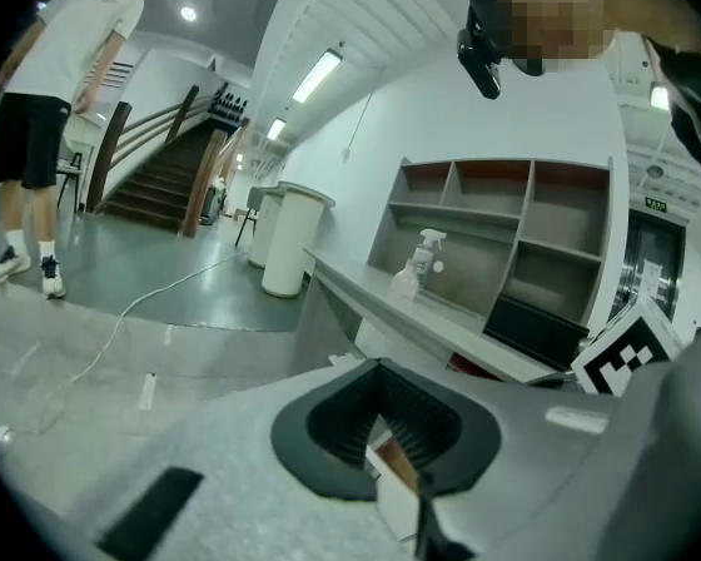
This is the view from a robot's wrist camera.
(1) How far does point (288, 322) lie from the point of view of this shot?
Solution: 100cm.
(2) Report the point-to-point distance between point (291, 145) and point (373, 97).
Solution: 328cm.
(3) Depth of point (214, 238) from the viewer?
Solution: 220cm.
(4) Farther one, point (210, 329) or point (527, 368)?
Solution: Point (210, 329).
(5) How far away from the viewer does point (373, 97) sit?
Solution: 142cm.
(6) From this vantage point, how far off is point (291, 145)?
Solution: 388cm.
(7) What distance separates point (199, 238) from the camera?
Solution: 193cm.
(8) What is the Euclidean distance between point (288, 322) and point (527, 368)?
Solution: 100cm.
